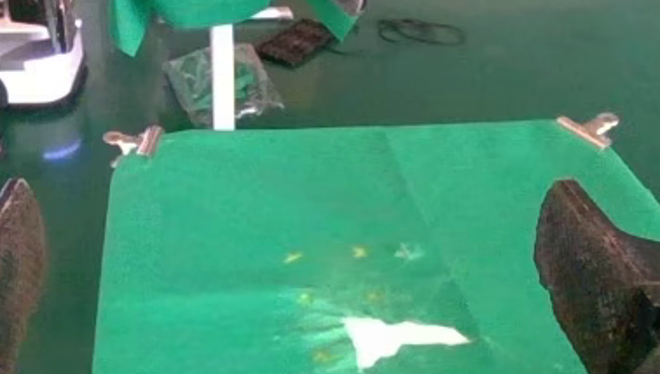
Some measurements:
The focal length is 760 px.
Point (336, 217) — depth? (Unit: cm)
Approximately 78.4 cm

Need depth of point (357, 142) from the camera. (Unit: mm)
Approximately 893 mm

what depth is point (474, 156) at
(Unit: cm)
Approximately 88.2 cm

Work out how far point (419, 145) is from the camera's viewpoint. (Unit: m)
Approximately 0.892 m

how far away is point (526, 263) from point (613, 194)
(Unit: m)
Approximately 0.164 m

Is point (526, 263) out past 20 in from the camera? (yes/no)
Yes

